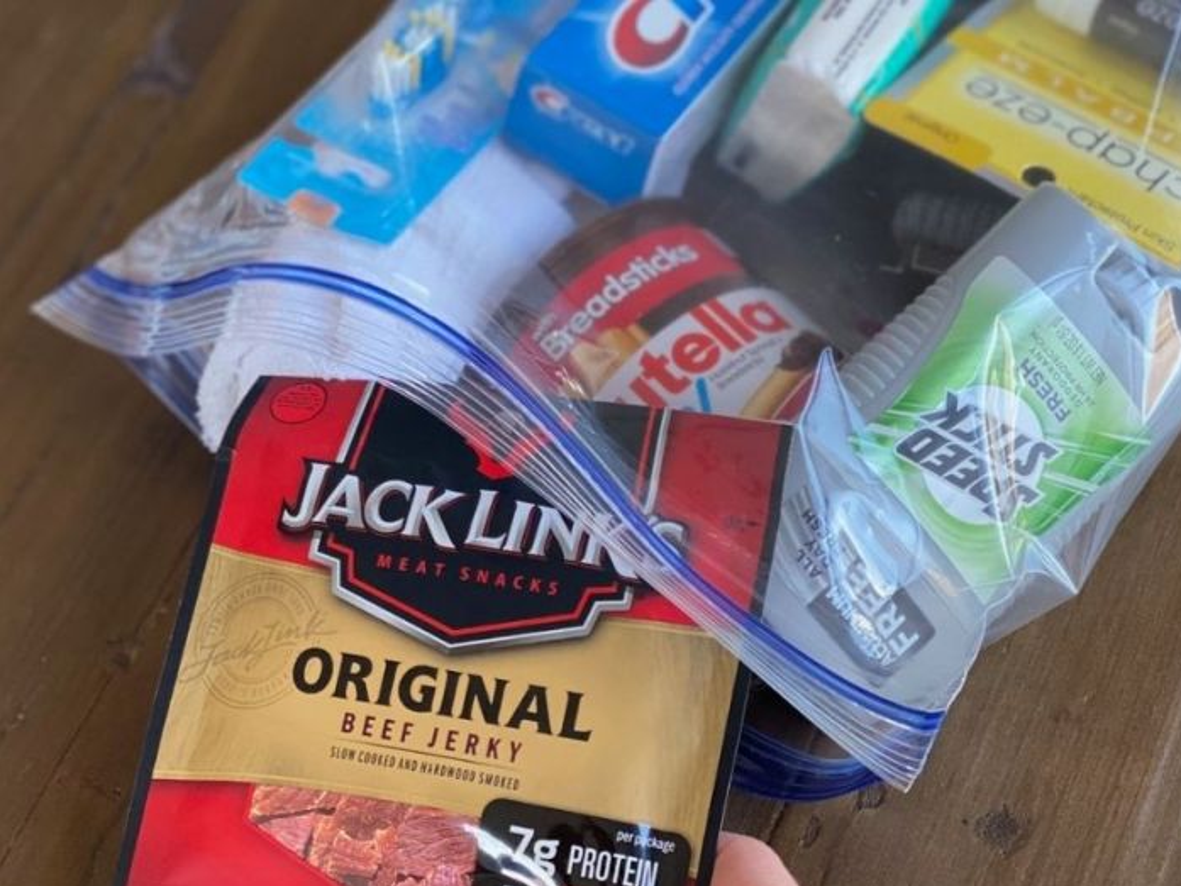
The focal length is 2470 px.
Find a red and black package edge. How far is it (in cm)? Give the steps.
Pixel: (188, 617)
Edge pixels: (163, 670), (741, 742)
Size in pixels = √((741 − 163)² + (742 − 670)²) = 582 px
True size ≈ 11.8 cm
Depth = focal length × true size / size in pixels = 2470 × 11.8 / 582 = 50.1 cm
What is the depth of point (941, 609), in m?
0.495
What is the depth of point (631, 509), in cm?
49.6
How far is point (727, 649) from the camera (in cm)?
49.5
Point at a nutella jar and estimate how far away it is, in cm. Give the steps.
Pixel: (665, 319)
Edge pixels: (522, 283), (817, 359)
Size in pixels = √((817 − 522)² + (359 − 283)²) = 305 px
True size ≈ 6.6 cm
Depth = focal length × true size / size in pixels = 2470 × 6.6 / 305 = 53.4 cm
